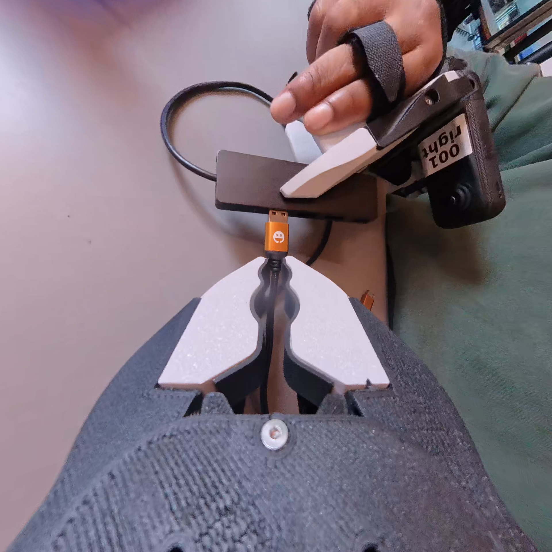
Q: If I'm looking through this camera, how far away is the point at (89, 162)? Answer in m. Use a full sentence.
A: Along the camera's viewing axis, the point at (89, 162) is 0.120 m out.
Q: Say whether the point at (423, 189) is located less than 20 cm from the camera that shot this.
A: No
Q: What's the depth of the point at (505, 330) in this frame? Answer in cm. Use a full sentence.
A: From the lens, the point at (505, 330) is about 19.5 cm away.
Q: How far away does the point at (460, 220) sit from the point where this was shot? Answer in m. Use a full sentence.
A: The range from the camera to the point at (460, 220) is 0.187 m.
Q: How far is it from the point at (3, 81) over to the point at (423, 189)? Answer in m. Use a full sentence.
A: The point at (423, 189) lies at a distance from the point at (3, 81) of about 0.433 m.
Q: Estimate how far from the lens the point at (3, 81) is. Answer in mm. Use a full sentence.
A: From the viewpoint of this photo, the point at (3, 81) is 107 mm away.
